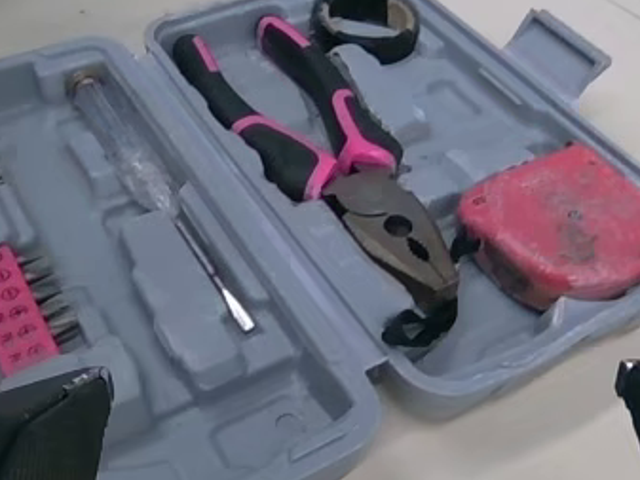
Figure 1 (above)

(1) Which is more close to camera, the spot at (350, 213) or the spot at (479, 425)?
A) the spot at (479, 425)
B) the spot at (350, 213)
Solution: A
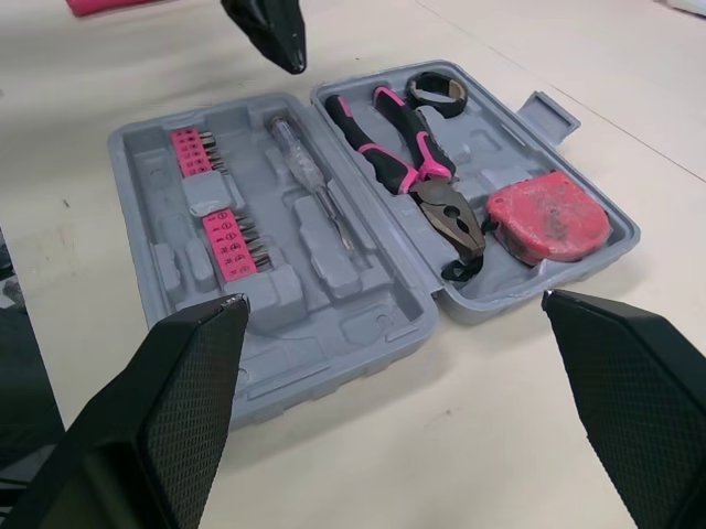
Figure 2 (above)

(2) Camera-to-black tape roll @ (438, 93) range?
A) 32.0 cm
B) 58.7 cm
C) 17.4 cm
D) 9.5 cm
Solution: A
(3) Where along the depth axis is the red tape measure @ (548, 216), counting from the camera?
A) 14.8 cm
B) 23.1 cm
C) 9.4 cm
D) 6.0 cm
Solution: B
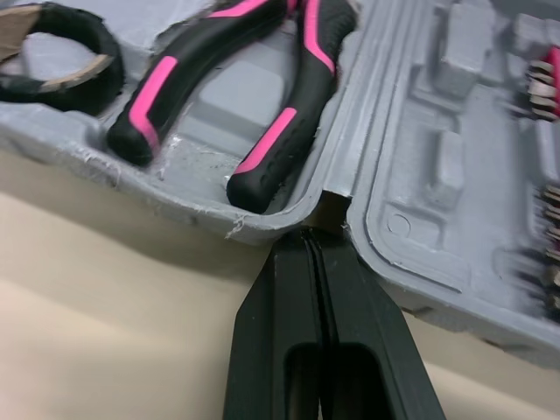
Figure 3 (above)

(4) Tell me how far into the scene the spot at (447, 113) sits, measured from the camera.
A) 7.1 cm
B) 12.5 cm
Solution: B
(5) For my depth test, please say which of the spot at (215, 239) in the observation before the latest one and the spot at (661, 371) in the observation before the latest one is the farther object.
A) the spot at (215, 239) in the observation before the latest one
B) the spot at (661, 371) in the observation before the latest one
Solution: A
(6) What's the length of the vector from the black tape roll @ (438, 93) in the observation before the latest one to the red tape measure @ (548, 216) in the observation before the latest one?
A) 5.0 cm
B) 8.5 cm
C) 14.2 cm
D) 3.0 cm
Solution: C
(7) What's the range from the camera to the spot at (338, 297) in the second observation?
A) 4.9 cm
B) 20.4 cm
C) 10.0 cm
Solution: B
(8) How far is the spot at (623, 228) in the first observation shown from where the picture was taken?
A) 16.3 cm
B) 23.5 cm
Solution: B
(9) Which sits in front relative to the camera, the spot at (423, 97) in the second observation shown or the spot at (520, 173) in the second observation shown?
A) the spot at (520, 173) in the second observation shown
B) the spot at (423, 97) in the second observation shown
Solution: A
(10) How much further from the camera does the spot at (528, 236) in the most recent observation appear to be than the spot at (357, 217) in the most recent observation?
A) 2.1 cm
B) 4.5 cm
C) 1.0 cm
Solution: A
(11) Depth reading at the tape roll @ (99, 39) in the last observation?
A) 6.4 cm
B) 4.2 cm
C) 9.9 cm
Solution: C
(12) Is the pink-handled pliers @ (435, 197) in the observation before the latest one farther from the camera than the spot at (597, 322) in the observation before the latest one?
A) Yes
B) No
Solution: A
